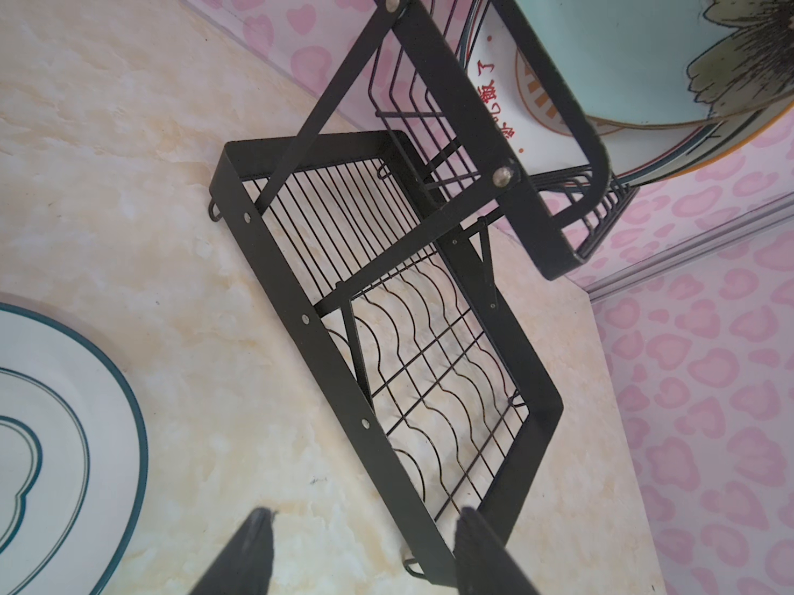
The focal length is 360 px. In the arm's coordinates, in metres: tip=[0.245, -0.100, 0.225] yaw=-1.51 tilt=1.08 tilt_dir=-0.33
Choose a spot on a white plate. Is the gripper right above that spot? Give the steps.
White plate: at (4, 462)
Going straight down, the gripper lands at: (176, 531)
Offset right in the image ≈ -0.102 m
Offset up in the image ≈ 0.034 m
Image right, in the arm's axes = (cos(yaw), sin(yaw)) = (cos(-1.51), sin(-1.51)) = (0.061, -0.998)
Image up, in the arm's axes = (-sin(yaw), cos(yaw)) = (0.998, 0.061)
Move = offset right × image right + offset up × image up = -0.102 × (0.061, -0.998) + 0.034 × (0.998, 0.061) = (0.028, 0.104) m
Target = tip + move = (0.245, -0.100) + (0.028, 0.104) = (0.273, 0.004) m
Length of the move = √(0.028² + 0.104²) = 0.108 m
Lined up (within 0.02 m)? 0.108 ≥ 0.02, so no
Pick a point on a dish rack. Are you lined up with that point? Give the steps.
Dish rack: at (359, 216)
Going straight down, the gripper lands at: (176, 531)
Offset right in the image ≈ 0.144 m
Offset up in the image ≈ 0.335 m
Image right, in the arm's axes = (cos(yaw), sin(yaw)) = (cos(-1.51), sin(-1.51)) = (0.061, -0.998)
Image up, in the arm's axes = (-sin(yaw), cos(yaw)) = (0.998, 0.061)
Move = offset right × image right + offset up × image up = 0.144 × (0.061, -0.998) + 0.335 × (0.998, 0.061) = (0.343, -0.123) m
Target = tip + move = (0.245, -0.100) + (0.343, -0.123) = (0.588, -0.223) m
Length of the move = √(0.343² + (-0.123)²) = 0.364 m
Lined up (within 0.02 m)? 0.364 ≥ 0.02, so no
